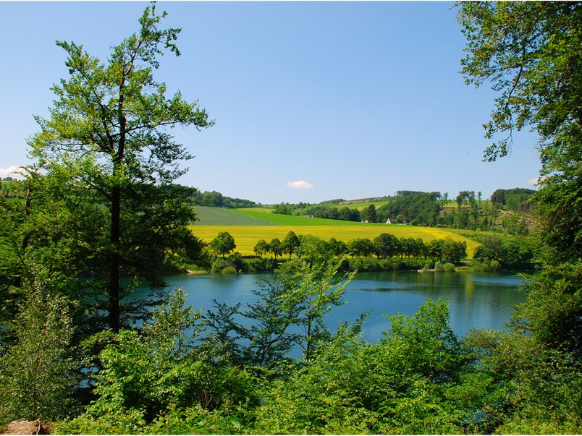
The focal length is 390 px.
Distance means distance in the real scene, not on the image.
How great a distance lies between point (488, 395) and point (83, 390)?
970 centimetres

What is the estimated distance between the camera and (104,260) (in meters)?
9.46

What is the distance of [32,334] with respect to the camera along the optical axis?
6635 millimetres

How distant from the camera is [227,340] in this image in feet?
31.8

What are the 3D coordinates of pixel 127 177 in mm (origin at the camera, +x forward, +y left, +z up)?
(8198, 3490, 860)

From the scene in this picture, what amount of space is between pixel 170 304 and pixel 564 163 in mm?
8793

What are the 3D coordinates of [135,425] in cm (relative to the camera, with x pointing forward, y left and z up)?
(529, 213, -285)

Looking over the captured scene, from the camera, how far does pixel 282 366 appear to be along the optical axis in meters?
8.65

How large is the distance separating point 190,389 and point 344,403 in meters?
2.62

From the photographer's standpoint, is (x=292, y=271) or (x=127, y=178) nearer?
(x=127, y=178)

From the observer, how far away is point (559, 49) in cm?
648

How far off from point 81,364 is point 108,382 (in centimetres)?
76

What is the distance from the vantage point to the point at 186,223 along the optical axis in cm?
1032

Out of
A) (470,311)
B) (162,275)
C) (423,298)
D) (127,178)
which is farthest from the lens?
(423,298)

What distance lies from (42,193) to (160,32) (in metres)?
4.71

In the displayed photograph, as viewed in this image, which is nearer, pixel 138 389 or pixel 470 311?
pixel 138 389

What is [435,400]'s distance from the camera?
26.7 ft

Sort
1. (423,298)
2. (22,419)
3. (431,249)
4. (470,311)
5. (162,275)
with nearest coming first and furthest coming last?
(22,419), (162,275), (470,311), (423,298), (431,249)

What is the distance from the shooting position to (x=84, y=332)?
9.09 metres

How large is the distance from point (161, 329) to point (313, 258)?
402 inches

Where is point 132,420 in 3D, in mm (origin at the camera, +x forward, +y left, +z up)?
(5462, 2243, -2873)

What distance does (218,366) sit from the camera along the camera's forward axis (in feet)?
25.0
